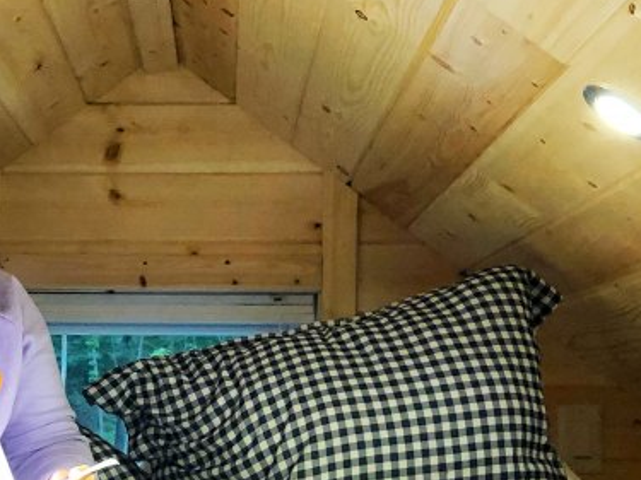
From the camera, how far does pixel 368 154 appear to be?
2.27 m

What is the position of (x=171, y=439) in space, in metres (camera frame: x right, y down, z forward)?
(-0.23, 0.31, 1.93)

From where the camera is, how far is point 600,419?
2561mm

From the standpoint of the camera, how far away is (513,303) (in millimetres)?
2057

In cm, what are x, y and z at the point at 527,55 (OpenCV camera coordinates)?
(23, -21, 149)

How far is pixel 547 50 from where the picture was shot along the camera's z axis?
1.44 m

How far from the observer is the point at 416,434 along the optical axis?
1878 millimetres

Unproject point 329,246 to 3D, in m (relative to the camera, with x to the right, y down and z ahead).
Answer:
(0.02, 0.01, 2.54)

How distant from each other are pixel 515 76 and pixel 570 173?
0.84ft

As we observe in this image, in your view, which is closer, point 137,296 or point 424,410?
point 424,410

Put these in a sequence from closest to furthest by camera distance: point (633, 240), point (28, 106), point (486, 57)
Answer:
point (486, 57) < point (633, 240) < point (28, 106)

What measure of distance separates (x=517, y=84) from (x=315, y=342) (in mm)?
599

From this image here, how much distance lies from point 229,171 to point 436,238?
1.44 ft

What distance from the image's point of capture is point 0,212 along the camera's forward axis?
252 cm

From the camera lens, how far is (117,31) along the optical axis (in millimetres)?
2264

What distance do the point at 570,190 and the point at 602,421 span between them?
34.5 inches

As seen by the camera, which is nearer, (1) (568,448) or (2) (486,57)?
(2) (486,57)

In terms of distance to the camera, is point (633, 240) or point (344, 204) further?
point (344, 204)

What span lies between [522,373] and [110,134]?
40.4 inches

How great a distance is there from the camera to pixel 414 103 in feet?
6.17

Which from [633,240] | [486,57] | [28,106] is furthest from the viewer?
[28,106]

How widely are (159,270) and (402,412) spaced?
0.80 metres

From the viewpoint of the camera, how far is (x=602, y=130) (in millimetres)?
1578
